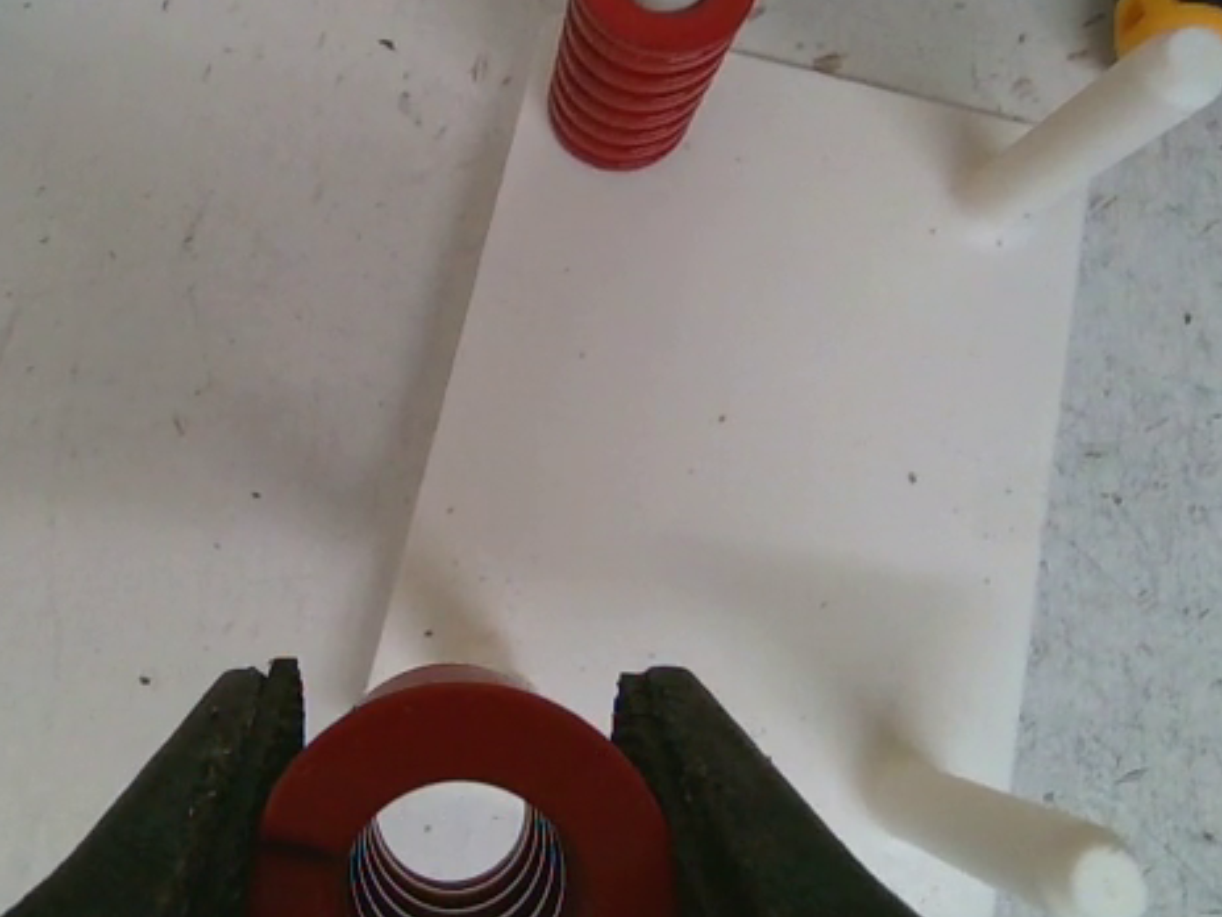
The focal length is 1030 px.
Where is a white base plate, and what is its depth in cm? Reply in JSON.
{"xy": [746, 436], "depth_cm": 20.1}
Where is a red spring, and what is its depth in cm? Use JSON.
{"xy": [636, 67], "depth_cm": 17.5}
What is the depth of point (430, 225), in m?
0.224
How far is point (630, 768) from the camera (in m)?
0.078
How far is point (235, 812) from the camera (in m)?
0.068
